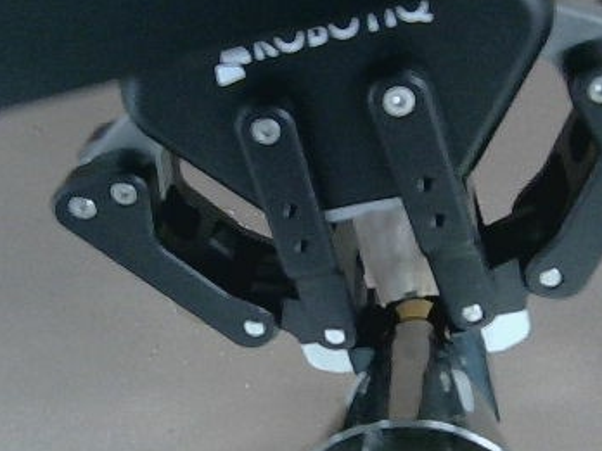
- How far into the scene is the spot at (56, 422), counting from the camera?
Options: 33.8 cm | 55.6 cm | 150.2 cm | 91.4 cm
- 33.8 cm
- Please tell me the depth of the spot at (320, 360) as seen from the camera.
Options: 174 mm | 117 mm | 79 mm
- 174 mm
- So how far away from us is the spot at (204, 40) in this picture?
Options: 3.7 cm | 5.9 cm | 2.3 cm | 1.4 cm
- 5.9 cm
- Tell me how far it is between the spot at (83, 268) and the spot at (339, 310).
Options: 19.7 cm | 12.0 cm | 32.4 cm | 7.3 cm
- 19.7 cm
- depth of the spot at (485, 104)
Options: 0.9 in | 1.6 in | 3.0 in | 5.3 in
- 5.3 in
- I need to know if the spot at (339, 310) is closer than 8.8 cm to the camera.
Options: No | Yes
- No
